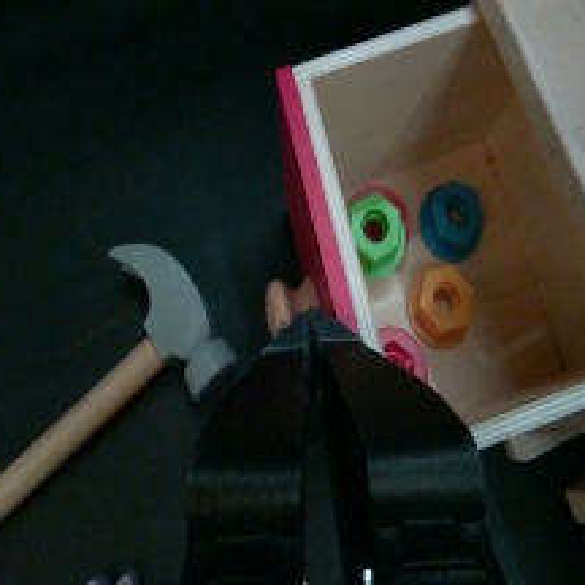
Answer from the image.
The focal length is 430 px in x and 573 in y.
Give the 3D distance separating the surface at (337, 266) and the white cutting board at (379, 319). I can't see the white cutting board here.
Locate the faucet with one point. I can't answer that: there isn't a faucet in the photo.
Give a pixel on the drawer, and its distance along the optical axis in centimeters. (524, 301), 21.9 centimetres
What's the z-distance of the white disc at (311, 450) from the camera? No white disc in view, so I can't say.
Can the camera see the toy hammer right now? Yep.
